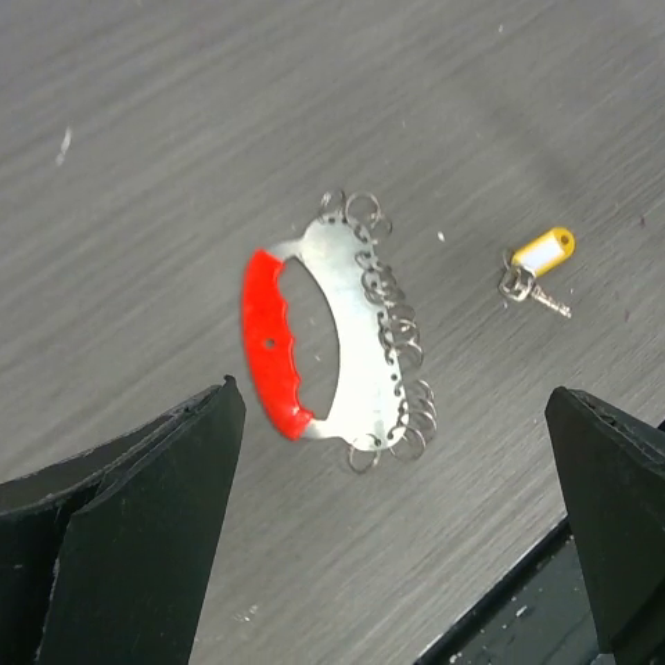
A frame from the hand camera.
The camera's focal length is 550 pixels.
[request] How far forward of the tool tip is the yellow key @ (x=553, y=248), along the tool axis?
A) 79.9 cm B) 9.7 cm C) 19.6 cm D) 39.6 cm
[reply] C)
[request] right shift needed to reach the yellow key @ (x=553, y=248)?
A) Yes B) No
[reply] A)
